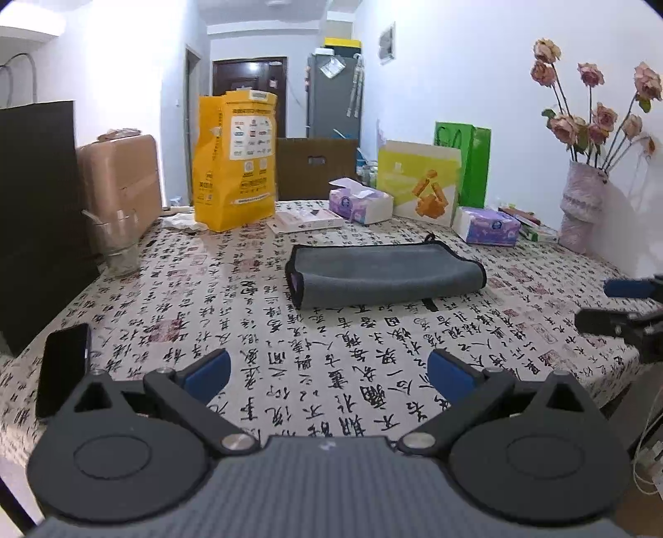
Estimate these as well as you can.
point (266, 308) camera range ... 39.8 cm
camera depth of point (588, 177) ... 55.1 cm
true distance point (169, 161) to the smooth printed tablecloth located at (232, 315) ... 297.7 cm
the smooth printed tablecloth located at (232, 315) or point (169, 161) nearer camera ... the smooth printed tablecloth located at (232, 315)
